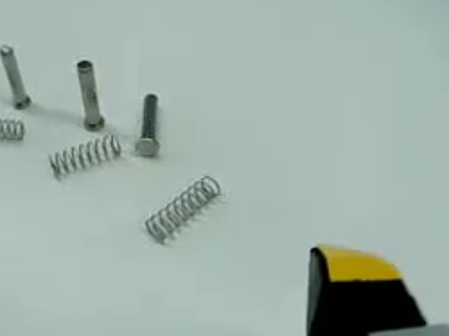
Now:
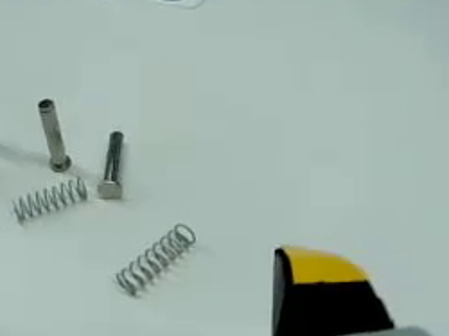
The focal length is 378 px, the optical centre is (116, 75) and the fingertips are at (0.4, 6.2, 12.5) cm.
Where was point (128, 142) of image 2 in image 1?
[162, 105]
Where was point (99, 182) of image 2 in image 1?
[136, 140]
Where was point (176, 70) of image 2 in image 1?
[205, 40]
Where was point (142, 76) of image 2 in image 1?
[172, 44]
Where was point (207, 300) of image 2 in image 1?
[232, 249]
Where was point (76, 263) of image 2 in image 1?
[109, 216]
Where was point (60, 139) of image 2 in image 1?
[95, 99]
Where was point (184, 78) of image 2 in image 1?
[212, 47]
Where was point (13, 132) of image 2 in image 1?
[48, 93]
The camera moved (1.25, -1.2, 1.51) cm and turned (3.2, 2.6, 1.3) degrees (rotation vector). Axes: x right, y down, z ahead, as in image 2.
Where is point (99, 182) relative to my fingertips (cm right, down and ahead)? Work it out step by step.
Same point in image 1: (136, 140)
Lens distortion: too large to triangulate
Depth by eye ~ 24.9 cm
Right of the camera ~ -1.1 cm
Down from the camera ~ 7.2 cm
Offset = (right, down, depth) - fingertips = (-1.1, 7.2, 24.9) - (0.4, 6.2, 12.5) = (-1.5, 1.0, 12.4) cm
Would closing now pinch that exact spot? no
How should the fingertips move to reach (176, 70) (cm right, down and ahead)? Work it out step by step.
Same point in image 1: (205, 40)
Lens distortion: too large to triangulate
Depth by eye ~ 37.8 cm
Right of the camera = (x - centre x) * depth / focal length = (176 - 116) * 37.8 / 378 = 6.0 cm
Down from the camera = (y - centre y) * depth / focal length = (70 - 75) * 37.8 / 378 = -0.5 cm
Offset = (right, down, depth) - fingertips = (6.0, -0.5, 37.8) - (0.4, 6.2, 12.5) = (5.6, -6.7, 25.3) cm
Would closing now pinch that exact spot? no
